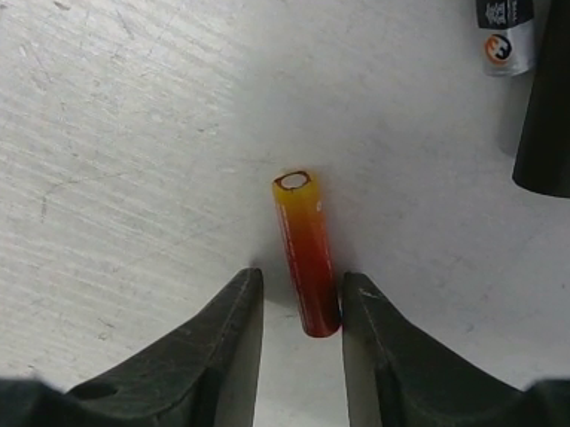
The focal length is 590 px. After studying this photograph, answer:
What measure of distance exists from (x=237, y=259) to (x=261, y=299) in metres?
0.012

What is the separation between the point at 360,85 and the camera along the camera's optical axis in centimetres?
12.0

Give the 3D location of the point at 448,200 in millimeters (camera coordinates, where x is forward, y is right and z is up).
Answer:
(132, 37, 3)

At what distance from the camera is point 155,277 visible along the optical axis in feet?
0.500

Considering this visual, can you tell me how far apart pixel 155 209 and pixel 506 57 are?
84 millimetres

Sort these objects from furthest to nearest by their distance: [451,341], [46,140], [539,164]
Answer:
[451,341] → [46,140] → [539,164]

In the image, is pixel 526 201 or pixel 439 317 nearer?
pixel 526 201

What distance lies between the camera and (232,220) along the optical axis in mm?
141

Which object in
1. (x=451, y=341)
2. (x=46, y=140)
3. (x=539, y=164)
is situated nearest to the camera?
(x=539, y=164)

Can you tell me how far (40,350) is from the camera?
0.562 feet

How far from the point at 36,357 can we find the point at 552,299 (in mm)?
144

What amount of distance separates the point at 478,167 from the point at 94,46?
8.5 cm

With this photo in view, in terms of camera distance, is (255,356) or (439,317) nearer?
(255,356)

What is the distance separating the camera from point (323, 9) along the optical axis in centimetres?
11.2

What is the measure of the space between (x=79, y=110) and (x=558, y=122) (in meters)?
0.099

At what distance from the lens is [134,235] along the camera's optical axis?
5.74 inches

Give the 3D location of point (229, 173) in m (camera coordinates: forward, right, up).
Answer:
(0.134, -0.012, 0.009)

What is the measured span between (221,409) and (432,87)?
7.5cm

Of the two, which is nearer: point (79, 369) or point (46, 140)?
point (46, 140)

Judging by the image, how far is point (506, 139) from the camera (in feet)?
0.402

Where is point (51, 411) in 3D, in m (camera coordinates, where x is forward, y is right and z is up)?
(0.036, -0.014, -0.012)

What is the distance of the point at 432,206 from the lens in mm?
133

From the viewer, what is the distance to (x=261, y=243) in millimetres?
143
